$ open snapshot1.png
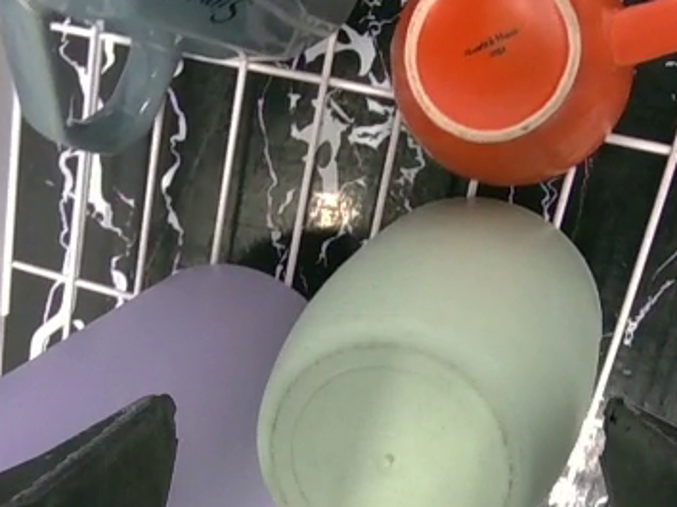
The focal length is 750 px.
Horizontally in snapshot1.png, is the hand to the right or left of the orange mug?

Left.

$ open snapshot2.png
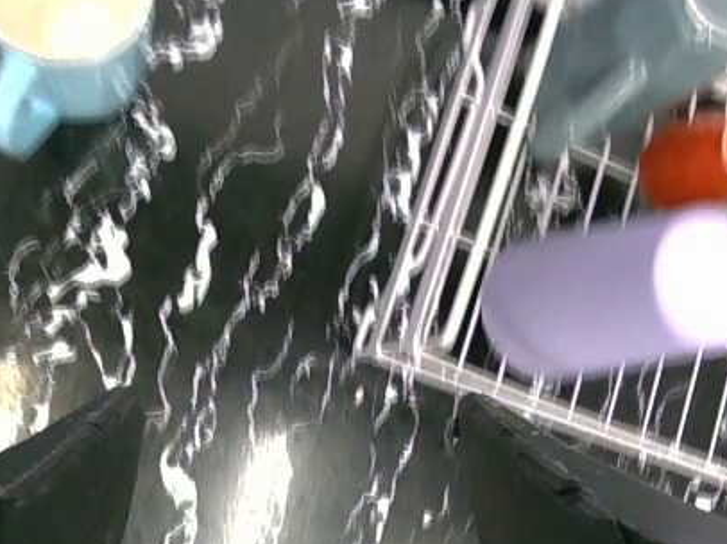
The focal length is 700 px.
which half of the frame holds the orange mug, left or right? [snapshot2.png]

Right.

